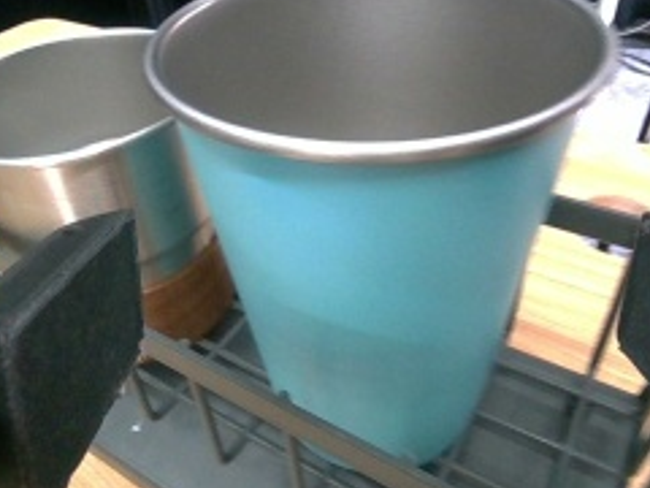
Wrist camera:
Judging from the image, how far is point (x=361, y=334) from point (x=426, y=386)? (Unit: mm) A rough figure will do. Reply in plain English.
The Euclidean distance from point (x=361, y=334) to point (x=426, y=386) measures 27 mm.

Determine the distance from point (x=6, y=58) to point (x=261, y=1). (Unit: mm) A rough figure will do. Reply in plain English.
The distance from point (x=6, y=58) to point (x=261, y=1) is 93 mm.

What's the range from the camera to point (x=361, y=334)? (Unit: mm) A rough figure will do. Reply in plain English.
The camera sees point (x=361, y=334) at a depth of 117 mm.

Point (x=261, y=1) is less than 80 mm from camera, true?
no

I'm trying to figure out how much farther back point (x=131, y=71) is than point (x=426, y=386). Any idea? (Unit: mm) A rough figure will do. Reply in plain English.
Compared with point (x=426, y=386), point (x=131, y=71) is farther from the lens by 60 mm.

